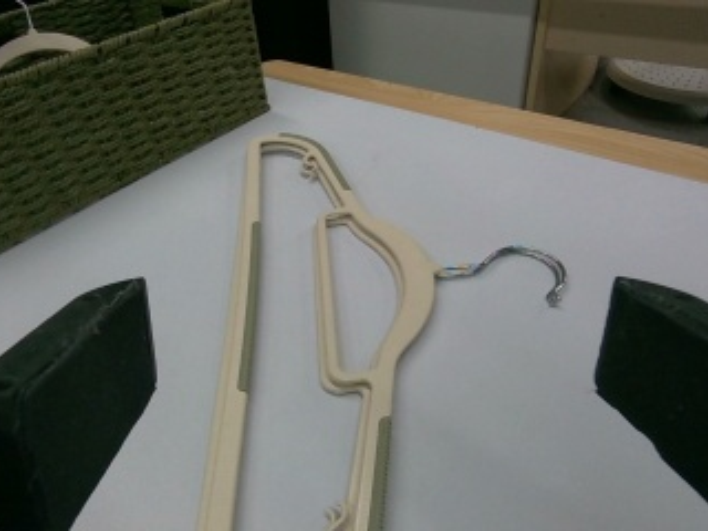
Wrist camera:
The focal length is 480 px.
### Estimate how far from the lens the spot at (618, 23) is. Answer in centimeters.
126.1 centimeters

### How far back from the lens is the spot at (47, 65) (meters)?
0.355 meters

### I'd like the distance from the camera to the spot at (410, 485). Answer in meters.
0.215 meters

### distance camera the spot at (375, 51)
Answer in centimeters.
164.2 centimeters

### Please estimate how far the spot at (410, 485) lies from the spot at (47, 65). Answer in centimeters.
38.8 centimeters

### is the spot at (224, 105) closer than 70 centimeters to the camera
yes

